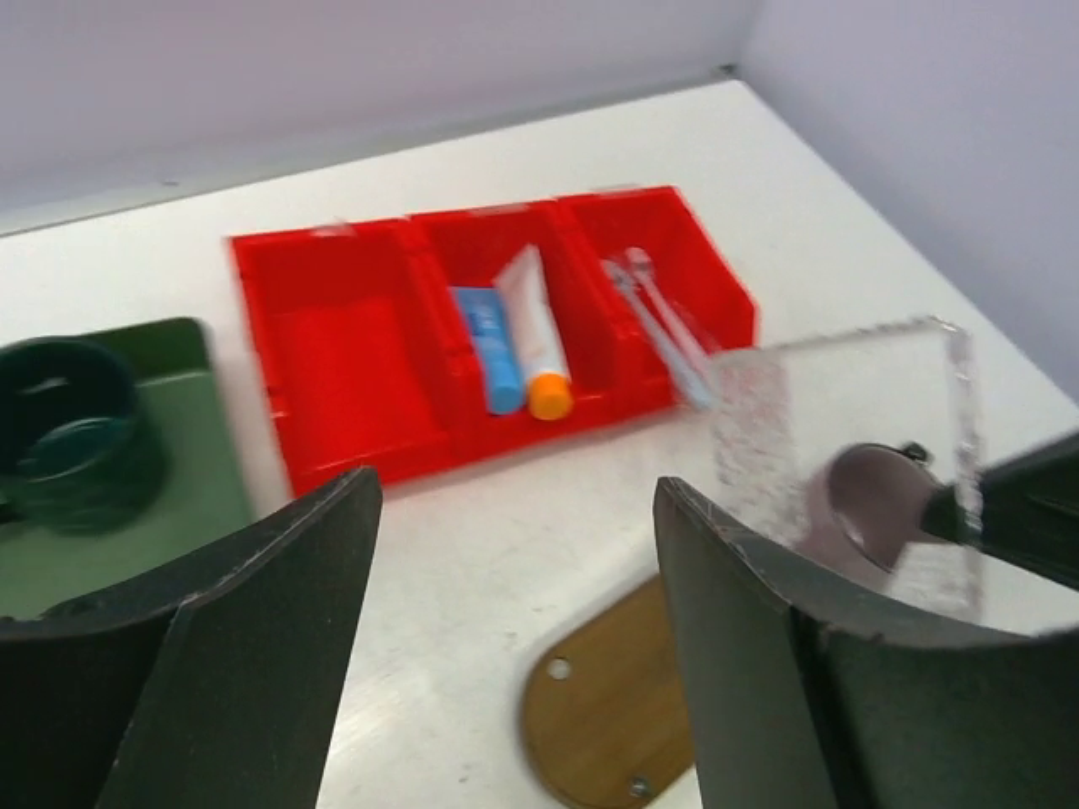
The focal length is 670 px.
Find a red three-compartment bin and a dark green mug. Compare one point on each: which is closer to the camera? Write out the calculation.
Red three-compartment bin: pixel (373, 380), depth ~ 48.2 cm
Dark green mug: pixel (61, 445), depth ~ 40.4 cm
Compare the depths: 40.4 < 48.2
Closer to the camera: dark green mug
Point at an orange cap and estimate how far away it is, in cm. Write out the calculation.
Position in the image: (548, 391)
Opposite edges: (550, 373), (550, 420)
Size in the image = 420 - 373 = 47 px
Real size ~ 3.1 cm
Distance from the camera = focal length * real size / size in the image = 670 * 3.1 / 47 = 44.2 cm
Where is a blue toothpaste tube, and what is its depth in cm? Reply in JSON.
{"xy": [481, 304], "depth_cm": 51.2}
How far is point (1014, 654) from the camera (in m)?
0.040
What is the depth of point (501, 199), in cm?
62.4
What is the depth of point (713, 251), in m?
0.520
